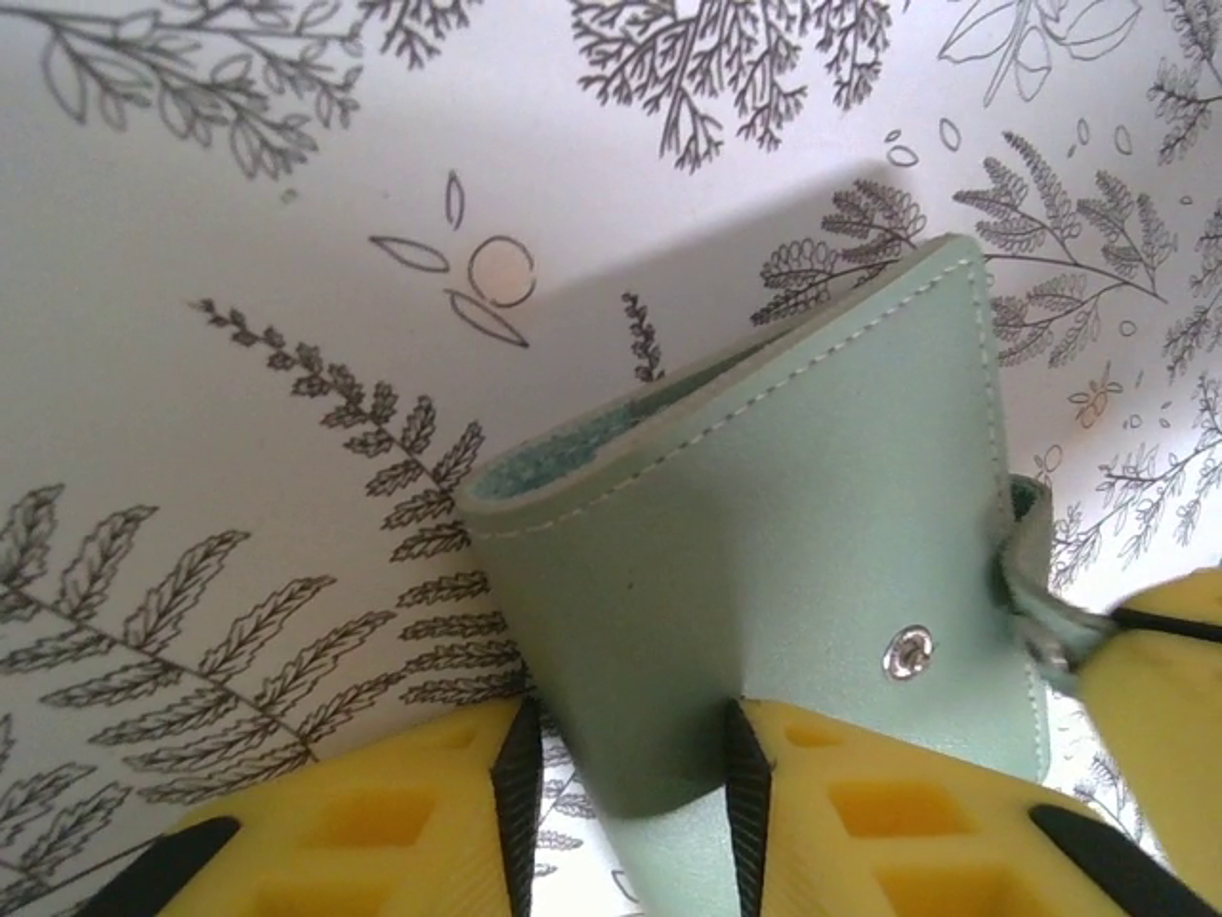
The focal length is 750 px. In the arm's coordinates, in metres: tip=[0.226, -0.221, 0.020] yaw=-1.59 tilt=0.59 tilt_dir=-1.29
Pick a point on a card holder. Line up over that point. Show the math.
Card holder: pixel (764, 554)
Spot straight below the gripper: (631, 732)
Gap right in the image ≈ 0.014 m
Gap up in the image ≈ 0.024 m
Image right, in the arm's axes = (cos(yaw), sin(yaw)) = (cos(-1.59), sin(-1.59)) = (-0.019, -1.000)
Image up, in the arm's axes = (-sin(yaw), cos(yaw)) = (1.000, -0.019)
Move = gap right × image right + gap up × image up = 0.014 × (-0.019, -1.000) + 0.024 × (1.000, -0.019) = (0.024, -0.014) m
New position = tip + move = (0.226, -0.221) + (0.024, -0.014) = (0.250, -0.235) m
Length of the move = √(0.024² + (-0.014)²) = 0.028 m
Lined up to begin with (within 0.02 m)? 0.028 ≥ 0.02, so no
